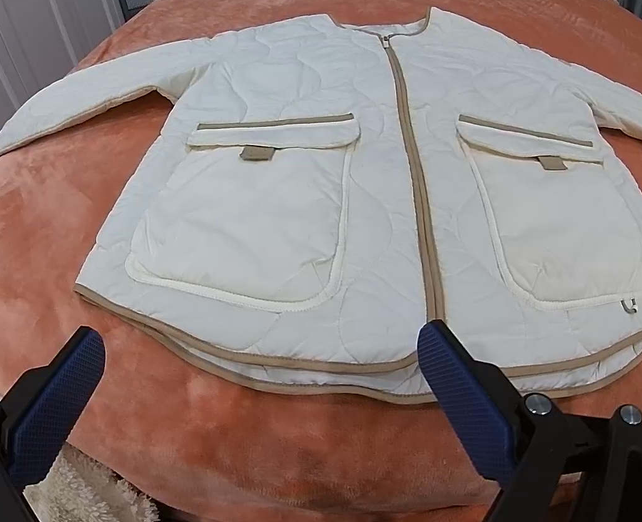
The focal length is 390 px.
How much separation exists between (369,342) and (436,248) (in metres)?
0.081

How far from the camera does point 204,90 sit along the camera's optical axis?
14.52 inches

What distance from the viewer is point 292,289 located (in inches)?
8.74

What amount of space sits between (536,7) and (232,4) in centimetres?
75.3

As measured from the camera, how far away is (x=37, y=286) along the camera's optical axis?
0.249m

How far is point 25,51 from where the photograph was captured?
2.823 feet

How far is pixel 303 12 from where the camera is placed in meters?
0.606

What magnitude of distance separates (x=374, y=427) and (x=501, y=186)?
19.7 cm

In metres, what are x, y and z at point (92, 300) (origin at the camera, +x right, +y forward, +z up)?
(-0.155, 0.230, -0.031)

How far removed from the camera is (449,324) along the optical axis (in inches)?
8.13

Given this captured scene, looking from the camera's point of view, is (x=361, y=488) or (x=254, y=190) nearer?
(x=361, y=488)

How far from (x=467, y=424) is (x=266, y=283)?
159 mm

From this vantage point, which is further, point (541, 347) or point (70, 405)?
point (541, 347)

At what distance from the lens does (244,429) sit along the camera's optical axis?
203mm

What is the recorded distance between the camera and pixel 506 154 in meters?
0.297

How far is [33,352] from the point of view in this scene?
21.6cm

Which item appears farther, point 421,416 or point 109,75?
point 109,75

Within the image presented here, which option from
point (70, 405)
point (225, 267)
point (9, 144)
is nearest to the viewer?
point (70, 405)

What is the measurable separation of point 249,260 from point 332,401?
99mm

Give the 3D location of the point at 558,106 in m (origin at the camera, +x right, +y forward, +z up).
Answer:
(0.271, 0.341, 0.156)

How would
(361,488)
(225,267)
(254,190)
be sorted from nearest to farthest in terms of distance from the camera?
(361,488) → (225,267) → (254,190)

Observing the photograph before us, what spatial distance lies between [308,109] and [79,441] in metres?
0.335

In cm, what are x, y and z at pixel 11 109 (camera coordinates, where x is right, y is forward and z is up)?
(-98.5, 86.3, 46.9)
